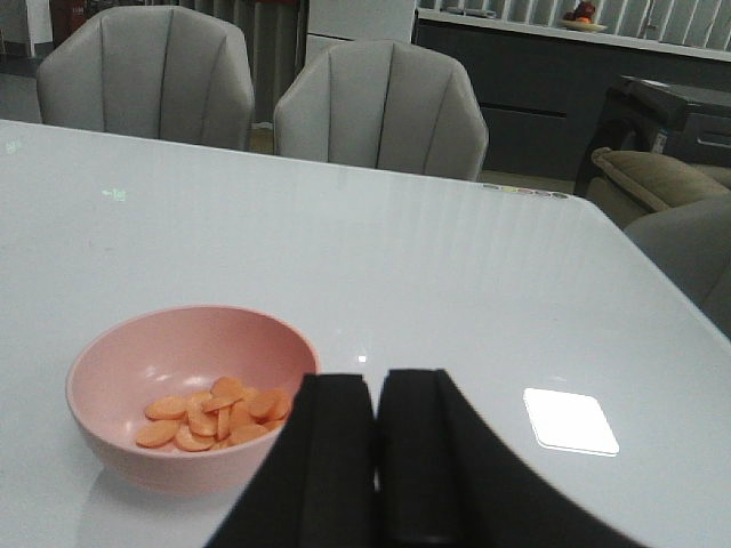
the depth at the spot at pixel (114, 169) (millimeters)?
Around 760 millimeters.

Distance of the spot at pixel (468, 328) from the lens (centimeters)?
The camera is 50.7 centimeters from the spot at pixel (468, 328).

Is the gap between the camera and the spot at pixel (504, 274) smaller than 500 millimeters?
no

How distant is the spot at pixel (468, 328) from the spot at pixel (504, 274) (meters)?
About 0.134 meters, straight-line.

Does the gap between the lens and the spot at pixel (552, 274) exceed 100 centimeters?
no

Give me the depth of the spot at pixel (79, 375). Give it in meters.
Depth: 0.305 meters.

